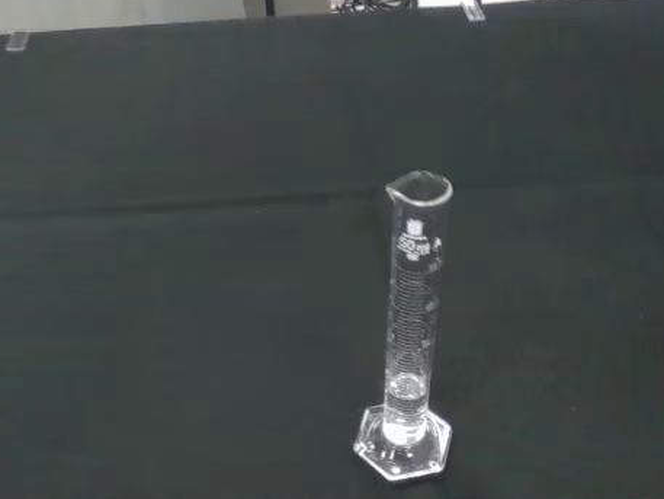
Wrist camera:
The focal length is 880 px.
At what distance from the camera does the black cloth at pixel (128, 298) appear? 65.6 cm
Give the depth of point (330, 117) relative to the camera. 84.5 cm
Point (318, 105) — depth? 86.1 cm
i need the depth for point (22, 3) 203.9 cm
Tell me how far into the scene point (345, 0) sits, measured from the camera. 259.3 cm
